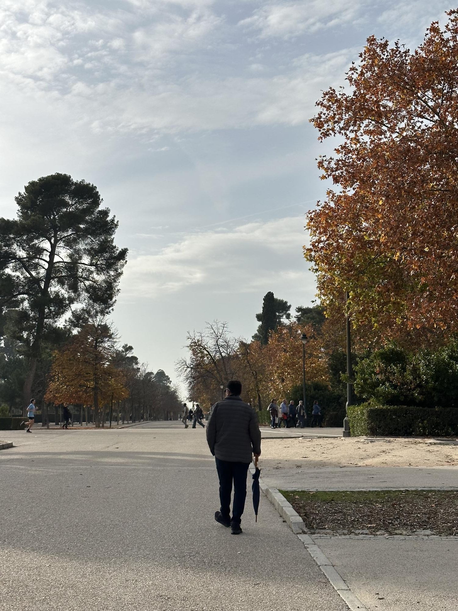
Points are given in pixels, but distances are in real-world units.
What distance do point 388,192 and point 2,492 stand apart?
882 cm

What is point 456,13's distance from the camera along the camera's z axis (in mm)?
15336

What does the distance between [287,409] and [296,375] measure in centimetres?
1460

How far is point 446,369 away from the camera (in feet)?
84.8

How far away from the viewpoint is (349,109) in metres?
17.0

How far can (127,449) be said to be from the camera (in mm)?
21797

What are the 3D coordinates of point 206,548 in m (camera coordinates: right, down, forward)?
(-0.23, 2.44, 6.83)

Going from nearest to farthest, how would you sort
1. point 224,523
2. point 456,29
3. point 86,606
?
point 86,606, point 224,523, point 456,29

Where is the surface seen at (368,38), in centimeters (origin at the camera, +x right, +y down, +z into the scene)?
(330, -630, 1609)

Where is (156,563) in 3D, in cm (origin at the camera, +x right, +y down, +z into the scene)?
(-65, 232, 614)

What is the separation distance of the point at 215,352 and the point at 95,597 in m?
70.6

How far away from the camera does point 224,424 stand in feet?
26.9

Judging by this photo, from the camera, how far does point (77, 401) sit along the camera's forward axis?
202 ft

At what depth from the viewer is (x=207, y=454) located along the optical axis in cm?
1978

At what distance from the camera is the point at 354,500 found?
382 inches

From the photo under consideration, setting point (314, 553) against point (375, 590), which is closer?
point (375, 590)

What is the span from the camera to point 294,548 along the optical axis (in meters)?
6.85

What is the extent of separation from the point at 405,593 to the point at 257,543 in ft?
7.34

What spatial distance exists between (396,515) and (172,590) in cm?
407

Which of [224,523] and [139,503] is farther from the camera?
[139,503]

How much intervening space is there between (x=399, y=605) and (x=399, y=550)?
1.83 metres

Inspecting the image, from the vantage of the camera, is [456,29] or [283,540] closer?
[283,540]

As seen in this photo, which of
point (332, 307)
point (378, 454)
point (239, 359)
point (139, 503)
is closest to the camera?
point (139, 503)
